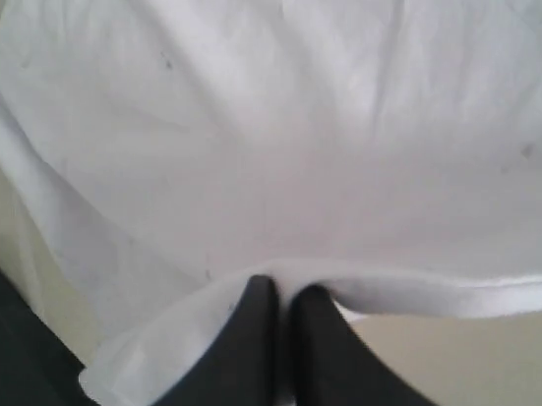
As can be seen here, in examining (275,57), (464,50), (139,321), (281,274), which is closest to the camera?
(281,274)

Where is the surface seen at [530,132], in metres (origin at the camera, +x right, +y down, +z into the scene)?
(0.094, -0.026, 0.174)

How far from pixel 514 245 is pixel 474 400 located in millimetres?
66

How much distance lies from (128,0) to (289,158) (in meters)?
0.159

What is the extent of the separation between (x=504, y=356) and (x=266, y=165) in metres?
0.135

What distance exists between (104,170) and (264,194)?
0.133 metres

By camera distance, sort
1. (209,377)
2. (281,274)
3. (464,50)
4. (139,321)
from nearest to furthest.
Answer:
1. (209,377)
2. (281,274)
3. (464,50)
4. (139,321)

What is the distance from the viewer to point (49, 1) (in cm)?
36.1

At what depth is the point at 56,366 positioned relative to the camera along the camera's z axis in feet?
1.282

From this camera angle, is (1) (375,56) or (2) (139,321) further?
(2) (139,321)

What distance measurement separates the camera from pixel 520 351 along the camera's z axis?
182 millimetres

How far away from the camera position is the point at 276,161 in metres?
0.246

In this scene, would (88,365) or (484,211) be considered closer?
(484,211)

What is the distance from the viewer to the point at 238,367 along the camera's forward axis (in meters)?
0.079

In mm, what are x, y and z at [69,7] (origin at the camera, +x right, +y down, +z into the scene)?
(-143, -139, 345)

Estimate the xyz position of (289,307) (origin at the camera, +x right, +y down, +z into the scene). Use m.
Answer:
(0.004, 0.022, 0.106)

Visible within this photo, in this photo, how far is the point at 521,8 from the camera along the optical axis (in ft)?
0.560

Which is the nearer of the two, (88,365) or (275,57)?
(275,57)

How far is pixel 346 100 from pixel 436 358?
0.380 ft

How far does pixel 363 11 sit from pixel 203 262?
160 millimetres

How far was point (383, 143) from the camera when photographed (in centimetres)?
20.9

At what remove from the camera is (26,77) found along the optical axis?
392mm

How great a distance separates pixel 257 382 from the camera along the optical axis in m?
0.075
